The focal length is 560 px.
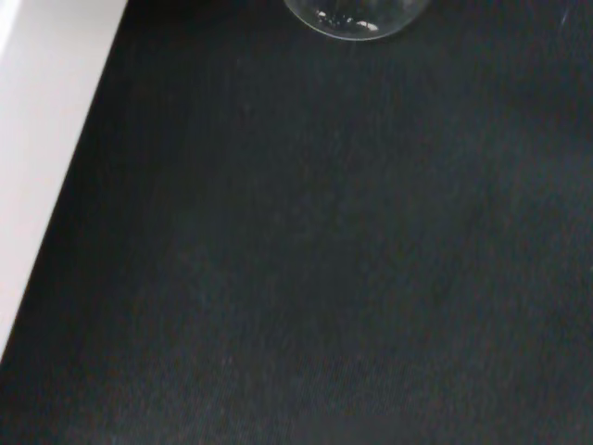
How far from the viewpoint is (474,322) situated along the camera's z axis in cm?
15.7

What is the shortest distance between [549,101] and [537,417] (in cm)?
9.3

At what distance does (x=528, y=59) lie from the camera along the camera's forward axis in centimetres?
17.6

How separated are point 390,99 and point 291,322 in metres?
0.072

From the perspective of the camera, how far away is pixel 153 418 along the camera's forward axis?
145 millimetres

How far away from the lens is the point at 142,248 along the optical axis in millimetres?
154

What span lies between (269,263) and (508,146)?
3.13 inches

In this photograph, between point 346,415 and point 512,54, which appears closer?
point 346,415

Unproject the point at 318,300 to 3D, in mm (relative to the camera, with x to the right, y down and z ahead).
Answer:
(5, 21, 155)

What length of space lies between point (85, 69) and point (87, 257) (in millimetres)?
49

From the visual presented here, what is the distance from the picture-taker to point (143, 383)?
0.482 ft

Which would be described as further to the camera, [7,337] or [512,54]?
[512,54]

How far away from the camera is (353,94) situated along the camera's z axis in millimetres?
169

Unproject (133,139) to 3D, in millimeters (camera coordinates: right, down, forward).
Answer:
(-47, -24, 161)

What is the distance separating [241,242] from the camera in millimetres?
157

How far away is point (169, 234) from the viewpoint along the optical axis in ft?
0.511

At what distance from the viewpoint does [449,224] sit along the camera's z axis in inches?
6.41

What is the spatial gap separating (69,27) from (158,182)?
46 millimetres

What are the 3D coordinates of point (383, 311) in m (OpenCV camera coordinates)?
(0.023, 0.024, 0.156)
